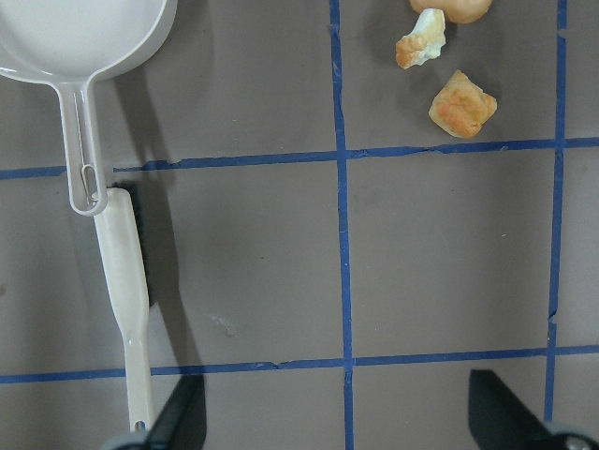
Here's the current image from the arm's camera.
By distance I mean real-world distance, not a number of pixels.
- how far away is the spot at (257, 324) from the spot at (277, 352)
- 4.1 centimeters
- What's the z-distance of the spot at (102, 215) from the camera?
- 43.1 centimeters
- Distance from the spot at (461, 162) to the spot at (206, 252)?
- 29.9 centimeters
- How far back from the lens is the spot at (242, 385)?
- 51.4 centimeters
- Say how far the spot at (102, 215) is from the spot at (375, 279).
- 29.7 centimeters
